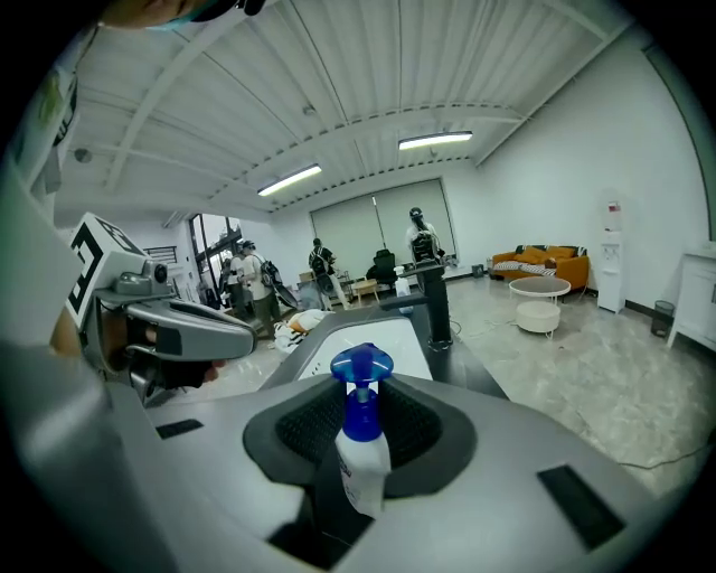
camera proximity the spot at (231, 168) vs the spot at (272, 175): spot at (231, 168)
the spot at (366, 209) depth from viewpoint (m): 4.05
the spot at (281, 254) z-depth (m): 4.49
camera range to the spot at (481, 250) (m): 3.67
camera-nearest of the spot at (222, 209) and the spot at (278, 221): spot at (222, 209)
3D dist the spot at (231, 168) to the spot at (366, 209) (m): 3.04
